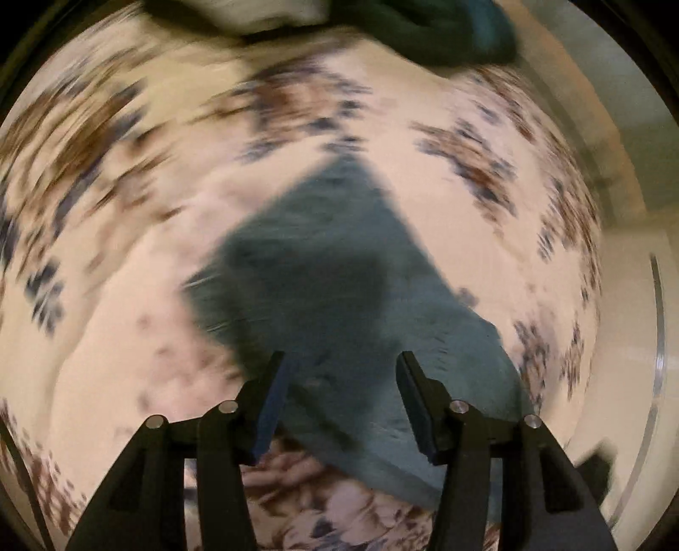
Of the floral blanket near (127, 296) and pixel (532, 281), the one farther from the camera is pixel (532, 281).
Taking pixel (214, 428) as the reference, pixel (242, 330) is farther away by 13 centimeters.
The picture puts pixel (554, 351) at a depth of 40 centimeters.
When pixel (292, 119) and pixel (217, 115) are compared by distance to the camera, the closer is pixel (217, 115).
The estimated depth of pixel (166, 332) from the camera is 17 centimeters.
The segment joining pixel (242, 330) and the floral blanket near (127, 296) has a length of 10 centimeters.
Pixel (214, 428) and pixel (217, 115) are 27 centimeters apart.
